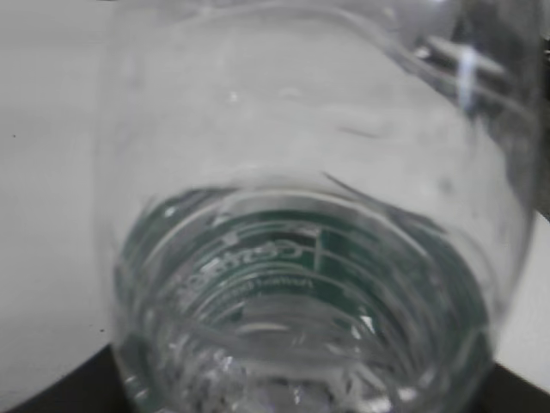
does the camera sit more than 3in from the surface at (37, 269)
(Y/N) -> Y
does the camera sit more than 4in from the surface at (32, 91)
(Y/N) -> Y
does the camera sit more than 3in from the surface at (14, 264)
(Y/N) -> Y
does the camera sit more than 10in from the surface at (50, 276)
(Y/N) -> N
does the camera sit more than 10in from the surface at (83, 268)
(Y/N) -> N
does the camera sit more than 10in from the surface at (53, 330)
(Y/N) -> N
